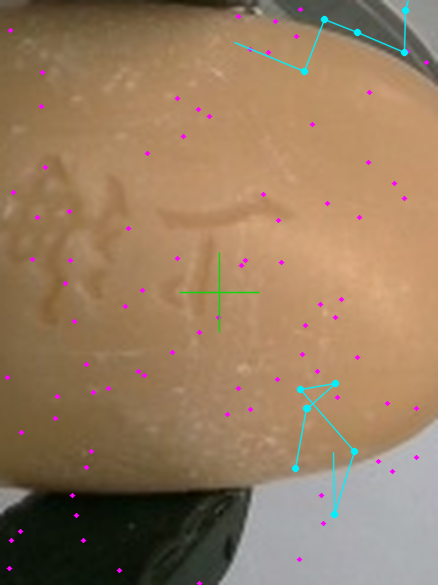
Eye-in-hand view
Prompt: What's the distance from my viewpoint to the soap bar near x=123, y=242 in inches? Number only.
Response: 3.2

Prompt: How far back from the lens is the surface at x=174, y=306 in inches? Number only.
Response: 3.3

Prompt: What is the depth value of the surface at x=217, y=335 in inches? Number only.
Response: 3.4

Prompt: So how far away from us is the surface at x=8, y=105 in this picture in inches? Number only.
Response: 3.1

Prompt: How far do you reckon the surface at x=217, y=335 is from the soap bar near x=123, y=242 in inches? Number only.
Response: 0.6

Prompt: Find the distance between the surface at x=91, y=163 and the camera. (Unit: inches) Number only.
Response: 3.1

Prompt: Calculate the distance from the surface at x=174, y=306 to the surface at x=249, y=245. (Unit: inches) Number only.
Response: 0.4

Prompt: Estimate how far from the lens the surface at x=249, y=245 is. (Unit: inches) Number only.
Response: 3.3

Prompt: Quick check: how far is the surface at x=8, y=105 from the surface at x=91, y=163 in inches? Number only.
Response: 0.4

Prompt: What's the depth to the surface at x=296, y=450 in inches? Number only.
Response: 3.9

